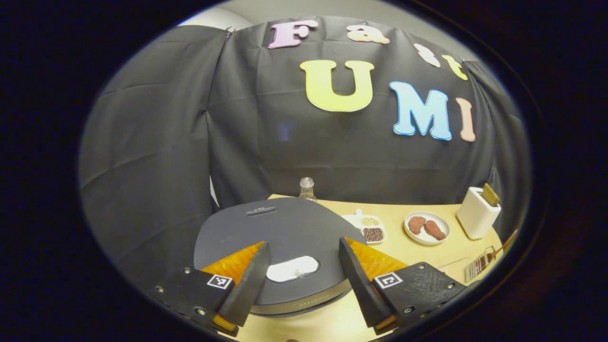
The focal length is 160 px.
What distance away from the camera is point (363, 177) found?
0.69m

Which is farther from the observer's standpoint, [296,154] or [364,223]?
[296,154]

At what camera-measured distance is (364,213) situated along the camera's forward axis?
603mm

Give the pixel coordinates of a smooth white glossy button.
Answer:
[291,269]

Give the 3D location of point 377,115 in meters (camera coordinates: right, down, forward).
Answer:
(0.335, -0.305, 0.592)

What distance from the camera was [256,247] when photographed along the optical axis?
0.13 metres

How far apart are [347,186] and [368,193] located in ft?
0.40

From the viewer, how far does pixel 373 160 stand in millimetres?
659

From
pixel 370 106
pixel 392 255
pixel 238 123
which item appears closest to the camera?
pixel 392 255

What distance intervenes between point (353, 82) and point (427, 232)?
791 mm

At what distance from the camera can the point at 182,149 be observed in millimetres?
530

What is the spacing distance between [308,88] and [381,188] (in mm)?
656

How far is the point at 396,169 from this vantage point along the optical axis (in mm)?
652

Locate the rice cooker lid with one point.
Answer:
(285,228)

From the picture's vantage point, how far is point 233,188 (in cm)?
76.3

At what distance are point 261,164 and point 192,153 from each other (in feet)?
1.20

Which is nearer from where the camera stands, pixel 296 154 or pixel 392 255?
pixel 392 255

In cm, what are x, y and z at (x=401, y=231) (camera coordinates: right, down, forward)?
(36.5, 24.6, 44.9)

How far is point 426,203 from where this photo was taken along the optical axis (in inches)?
26.37
